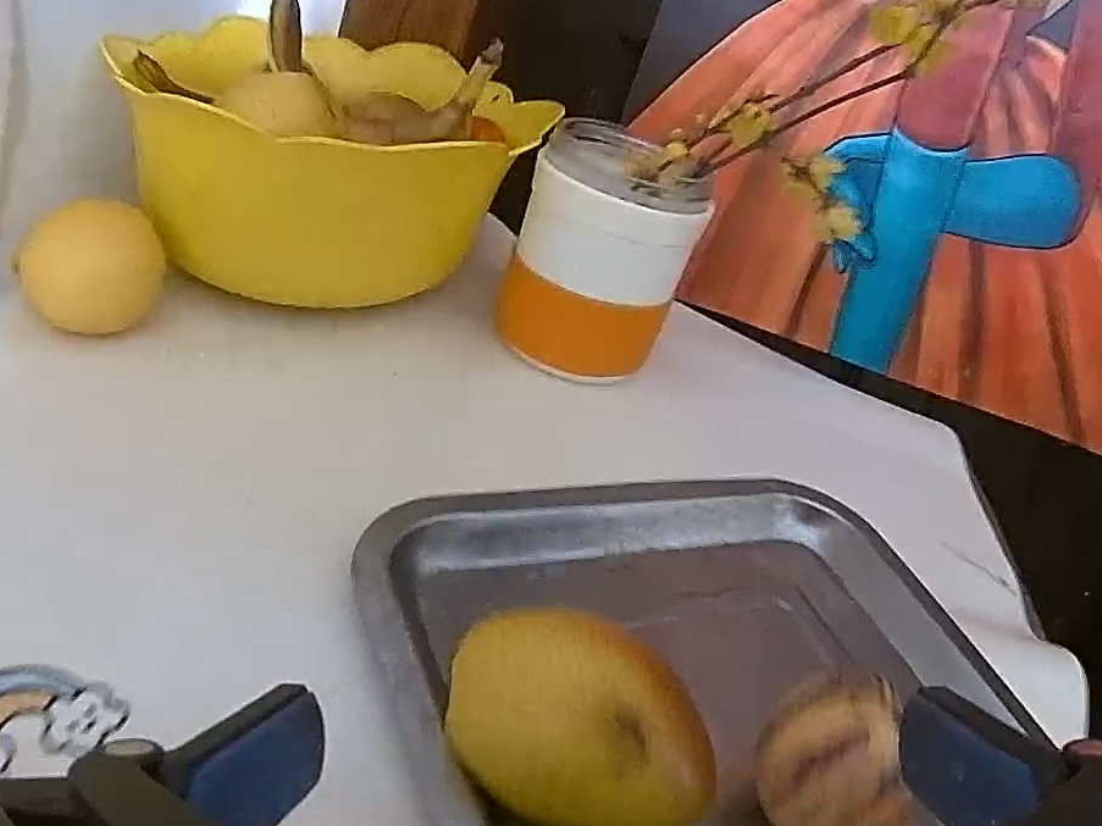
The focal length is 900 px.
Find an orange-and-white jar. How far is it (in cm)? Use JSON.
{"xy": [598, 249], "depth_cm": 37.7}
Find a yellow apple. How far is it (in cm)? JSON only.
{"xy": [581, 727], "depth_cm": 19.6}
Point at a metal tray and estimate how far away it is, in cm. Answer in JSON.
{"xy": [604, 525], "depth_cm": 31.5}
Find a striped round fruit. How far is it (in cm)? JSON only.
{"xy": [829, 779], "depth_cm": 21.4}
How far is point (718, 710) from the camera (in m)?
0.27
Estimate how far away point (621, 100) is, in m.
0.68
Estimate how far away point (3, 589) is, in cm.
21.2
